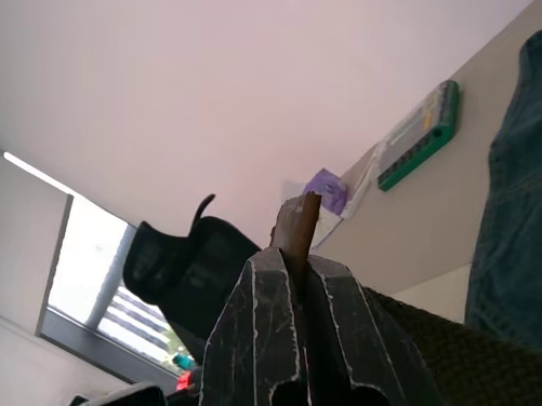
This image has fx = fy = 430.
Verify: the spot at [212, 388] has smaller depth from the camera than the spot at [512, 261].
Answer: yep
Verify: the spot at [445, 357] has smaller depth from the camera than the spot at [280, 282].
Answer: nope
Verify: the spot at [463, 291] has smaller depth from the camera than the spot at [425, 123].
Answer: yep
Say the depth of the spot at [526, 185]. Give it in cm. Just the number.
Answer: 34.2
